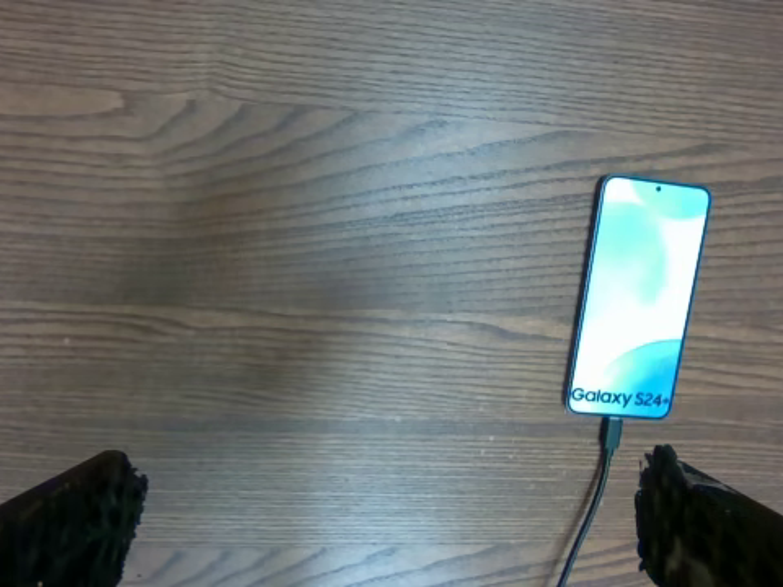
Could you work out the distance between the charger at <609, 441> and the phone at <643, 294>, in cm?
around 10.3 cm
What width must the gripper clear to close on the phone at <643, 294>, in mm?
around 74 mm
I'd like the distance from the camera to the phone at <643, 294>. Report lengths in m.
around 0.345 m
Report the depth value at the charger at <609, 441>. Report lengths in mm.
around 361 mm
